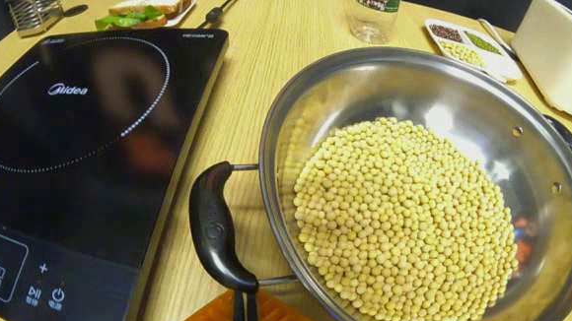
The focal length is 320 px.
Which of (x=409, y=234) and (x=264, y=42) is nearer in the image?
(x=409, y=234)

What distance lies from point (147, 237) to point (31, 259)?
80 mm

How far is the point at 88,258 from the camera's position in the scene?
148mm

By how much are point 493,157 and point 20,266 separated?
1.305 feet

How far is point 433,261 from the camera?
20.3cm

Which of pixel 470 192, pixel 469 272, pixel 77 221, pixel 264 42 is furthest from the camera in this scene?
pixel 264 42

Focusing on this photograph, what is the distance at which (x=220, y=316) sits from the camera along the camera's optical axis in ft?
0.37

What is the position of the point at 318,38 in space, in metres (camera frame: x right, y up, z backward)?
(0.049, 0.189, -0.410)

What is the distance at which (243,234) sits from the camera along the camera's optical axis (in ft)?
0.73

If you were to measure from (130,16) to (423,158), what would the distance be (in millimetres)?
398

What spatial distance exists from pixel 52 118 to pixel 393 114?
303 millimetres

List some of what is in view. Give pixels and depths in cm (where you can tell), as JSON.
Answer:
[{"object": "white cylinder", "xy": [567, 55]}, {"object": "wooden table", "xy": [259, 52], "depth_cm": 37.3}, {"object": "plate", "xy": [184, 12], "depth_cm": 41.0}, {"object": "black induction cooktop", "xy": [73, 160], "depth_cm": 18.4}, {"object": "wire holder", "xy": [35, 7]}, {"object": "steel pot", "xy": [536, 188]}]

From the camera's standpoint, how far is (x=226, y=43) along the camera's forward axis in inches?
11.67

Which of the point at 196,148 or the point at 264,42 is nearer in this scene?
the point at 196,148

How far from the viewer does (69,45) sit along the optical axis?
0.27 metres

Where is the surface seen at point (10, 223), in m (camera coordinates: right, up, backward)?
(-0.178, -0.049, -0.147)

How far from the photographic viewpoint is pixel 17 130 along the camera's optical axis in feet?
0.63

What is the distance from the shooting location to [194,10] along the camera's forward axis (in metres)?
0.44
